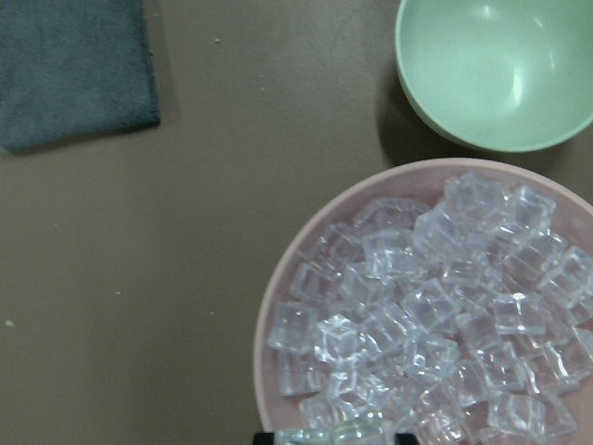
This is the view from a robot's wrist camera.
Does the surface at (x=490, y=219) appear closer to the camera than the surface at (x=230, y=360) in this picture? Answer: Yes
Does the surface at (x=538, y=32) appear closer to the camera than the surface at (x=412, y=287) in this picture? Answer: No
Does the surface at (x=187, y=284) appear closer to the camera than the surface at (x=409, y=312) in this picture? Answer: No
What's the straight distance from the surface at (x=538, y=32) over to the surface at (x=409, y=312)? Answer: Straight-line distance, the surface at (x=538, y=32) to the surface at (x=409, y=312): 210 mm.
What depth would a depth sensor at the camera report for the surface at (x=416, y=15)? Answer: The camera is separated from the surface at (x=416, y=15) by 271 mm.
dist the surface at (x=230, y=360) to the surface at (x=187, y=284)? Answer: Between the surface at (x=230, y=360) and the surface at (x=187, y=284), the distance is 62 mm.
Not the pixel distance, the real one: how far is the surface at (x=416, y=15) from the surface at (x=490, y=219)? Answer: Measured point to point, the surface at (x=416, y=15) and the surface at (x=490, y=219) are 141 mm apart.
